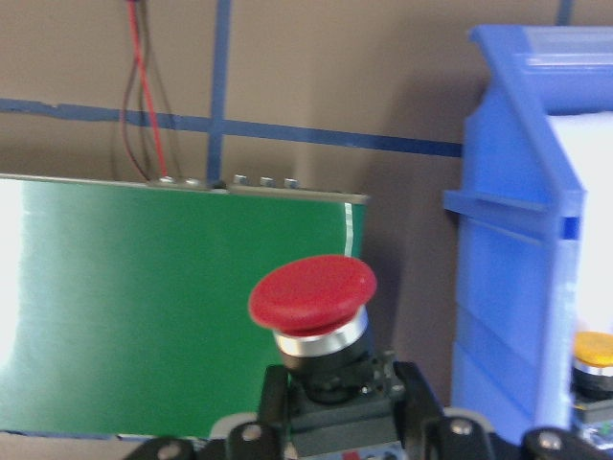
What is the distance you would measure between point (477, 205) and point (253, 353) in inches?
6.50

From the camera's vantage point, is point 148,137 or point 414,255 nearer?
point 148,137

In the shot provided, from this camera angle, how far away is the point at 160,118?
302 millimetres

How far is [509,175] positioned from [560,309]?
0.275 ft

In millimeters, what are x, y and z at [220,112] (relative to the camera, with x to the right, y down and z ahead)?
(-60, -80, 304)

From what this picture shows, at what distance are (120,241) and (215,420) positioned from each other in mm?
118

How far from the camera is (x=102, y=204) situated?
0.792ft

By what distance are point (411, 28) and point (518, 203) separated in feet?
0.489

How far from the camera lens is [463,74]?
0.311m

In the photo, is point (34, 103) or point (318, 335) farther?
point (34, 103)

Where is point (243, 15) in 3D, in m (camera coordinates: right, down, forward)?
(-0.043, -0.142, 0.295)

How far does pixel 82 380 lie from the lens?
254 millimetres

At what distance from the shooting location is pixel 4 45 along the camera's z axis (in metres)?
0.287

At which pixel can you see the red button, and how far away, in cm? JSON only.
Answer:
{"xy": [312, 290], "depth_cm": 14.5}

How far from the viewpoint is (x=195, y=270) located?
25.1 centimetres

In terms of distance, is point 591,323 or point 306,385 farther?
point 591,323

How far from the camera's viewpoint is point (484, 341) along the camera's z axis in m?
0.295

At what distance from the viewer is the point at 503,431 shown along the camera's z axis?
26.3 cm
